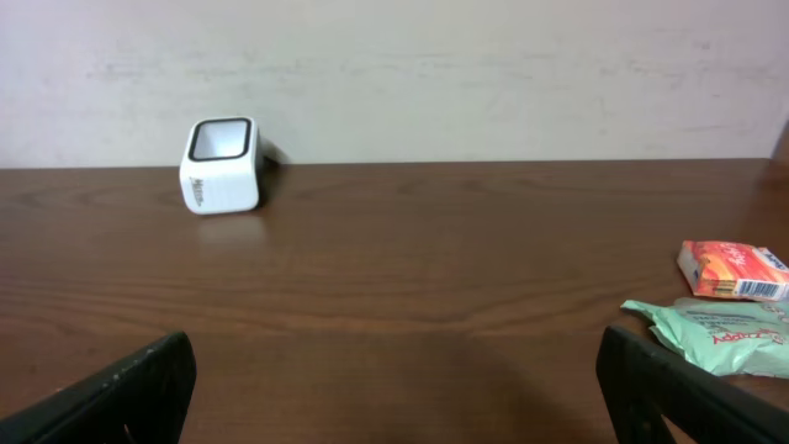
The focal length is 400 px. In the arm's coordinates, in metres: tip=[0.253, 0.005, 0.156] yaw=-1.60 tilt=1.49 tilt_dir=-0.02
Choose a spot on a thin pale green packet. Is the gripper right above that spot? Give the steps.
Thin pale green packet: at (727, 337)
Going straight down, the gripper lands: below the picture
Error right in the picture ≈ 0.240 m
Error up in the picture ≈ 0.149 m
Picture right, in the arm's axes = (cos(yaw), sin(yaw)) = (cos(-1.60), sin(-1.60)) = (-0.029, -1.000)
Picture up, in the arm's axes = (-sin(yaw), cos(yaw)) = (1.000, -0.029)
Move = error right × picture right + error up × picture up = 0.240 × (-0.029, -1.000) + 0.149 × (1.000, -0.029) = (0.142, -0.244) m
Target = tip + move = (0.253, 0.005) + (0.142, -0.244) = (0.395, -0.239) m
Length of the move = √(0.142² + (-0.244)²) = 0.282 m
Lined up (within 0.02 m)? 0.282 ≥ 0.02, so no
